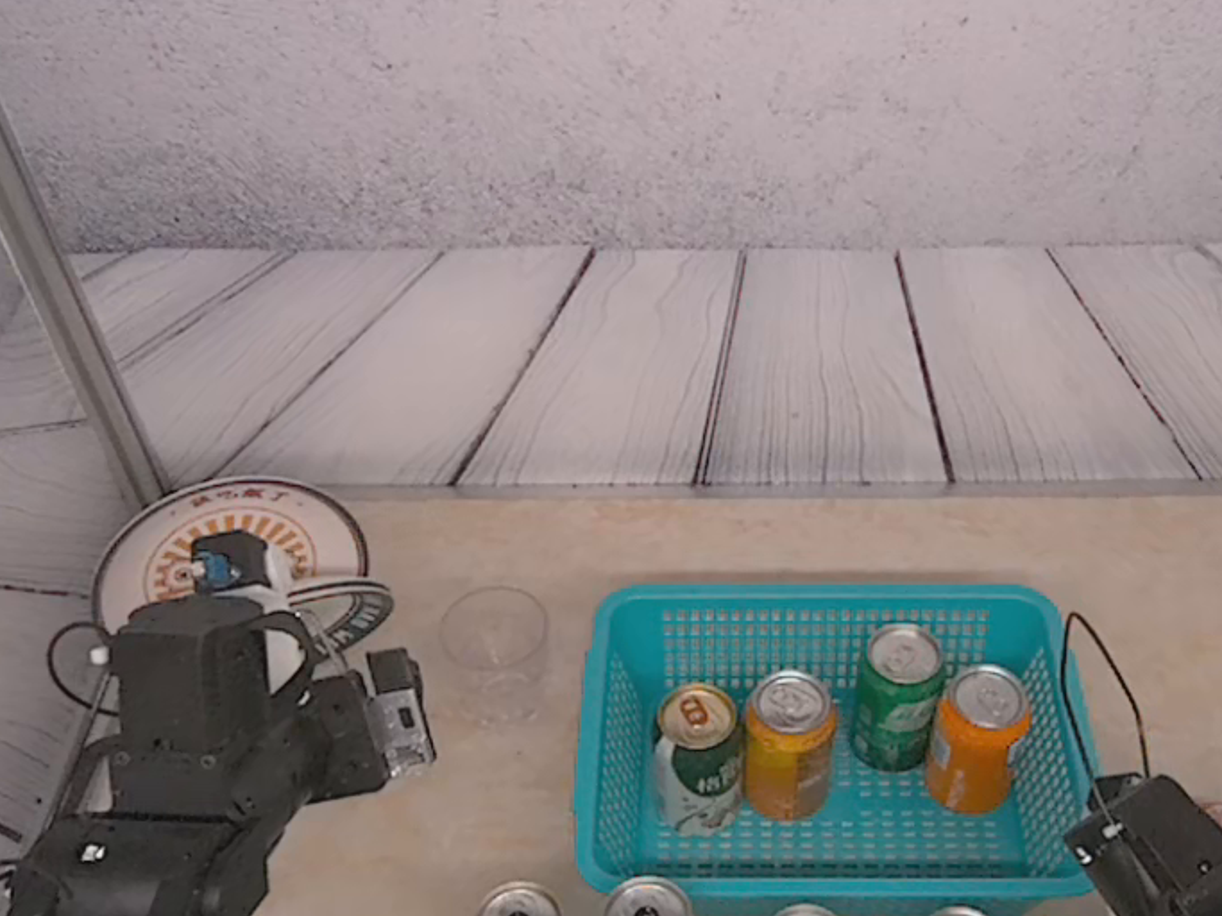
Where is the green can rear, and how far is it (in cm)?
(899, 691), 96.4 cm
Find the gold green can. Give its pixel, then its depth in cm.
(698, 804), 96.2 cm
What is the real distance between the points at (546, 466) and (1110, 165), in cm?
55.1
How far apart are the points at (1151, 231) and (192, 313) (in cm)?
78.4
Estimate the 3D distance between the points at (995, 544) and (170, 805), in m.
0.802
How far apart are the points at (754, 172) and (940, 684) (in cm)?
41.1
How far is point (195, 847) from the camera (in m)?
0.533
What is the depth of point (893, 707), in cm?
96.8
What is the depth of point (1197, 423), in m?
1.219
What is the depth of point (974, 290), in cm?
110.4
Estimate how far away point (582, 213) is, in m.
1.055
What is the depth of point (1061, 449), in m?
1.242
